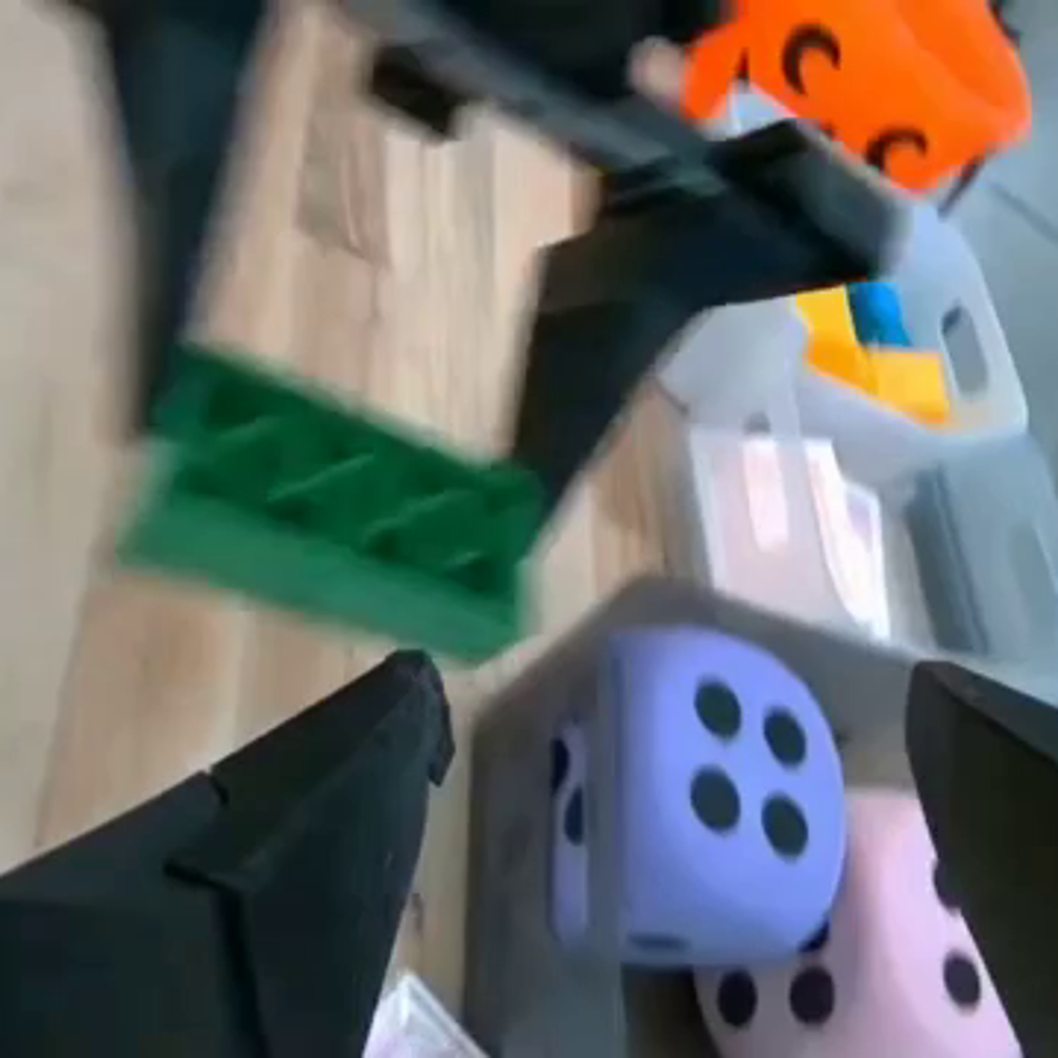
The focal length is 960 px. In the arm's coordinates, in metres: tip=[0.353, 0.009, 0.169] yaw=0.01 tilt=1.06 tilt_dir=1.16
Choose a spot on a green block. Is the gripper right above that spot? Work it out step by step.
Green block: at (312, 512)
Going straight down, the gripper lands at: (180, 932)
Error right in the picture ≈ -0.031 m (as if seen from straight overhead; perspective puts the point's pixel right of the landing spot)
Error up in the picture ≈ 0.039 m
Picture right, in the arm's axes = (cos(yaw), sin(yaw)) = (cos(0.01), sin(0.01)) = (1.000, 0.010)
Picture up, in the arm's axes = (-sin(yaw), cos(yaw)) = (-0.010, 1.000)
Move = error right × picture right + error up × picture up = -0.031 × (1.000, 0.010) + 0.039 × (-0.010, 1.000) = (-0.031, 0.039) m
New position = tip + move = (0.353, 0.009) + (-0.031, 0.039) = (0.322, 0.048) m
Length of the move = √((-0.031)² + 0.039²) = 0.050 m
Lined up (within 0.02 m)? 0.050 ≥ 0.02, so no
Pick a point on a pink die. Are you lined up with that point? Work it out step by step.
Pink die: at (883, 994)
Going straight down, the gripper lands at: (180, 932)
Error right in the picture ≈ 0.165 m
Error up in the picture ≈ -0.009 m
Picture right, in the arm's axes = (cos(yaw), sin(yaw)) = (cos(0.01), sin(0.01)) = (1.000, 0.010)
Picture up, in the arm's axes = (-sin(yaw), cos(yaw)) = (-0.010, 1.000)
Move = error right × picture right + error up × picture up = 0.165 × (1.000, 0.010) + (-0.009) × (-0.010, 1.000) = (0.165, -0.007) m
New position = tip + move = (0.353, 0.009) + (0.165, -0.007) = (0.518, 0.002) m
Length of the move = √(0.165² + (-0.007)²) = 0.165 m
Lined up (within 0.02 m)? 0.165 ≥ 0.02, so no
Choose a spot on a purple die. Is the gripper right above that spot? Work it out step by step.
Purple die: at (733, 797)
Going straight down, the gripper lands at: (180, 932)
Error right in the picture ≈ 0.109 m
Error up in the picture ≈ 0.034 m
Picture right, in the arm's axes = (cos(yaw), sin(yaw)) = (cos(0.01), sin(0.01)) = (1.000, 0.010)
Picture up, in the arm's axes = (-sin(yaw), cos(yaw)) = (-0.010, 1.000)
Move = error right × picture right + error up × picture up = 0.109 × (1.000, 0.010) + 0.034 × (-0.010, 1.000) = (0.109, 0.035) m
New position = tip + move = (0.353, 0.009) + (0.109, 0.035) = (0.462, 0.044) m
Length of the move = √(0.109² + 0.035²) = 0.114 m
Lined up (within 0.02 m)? 0.114 ≥ 0.02, so no
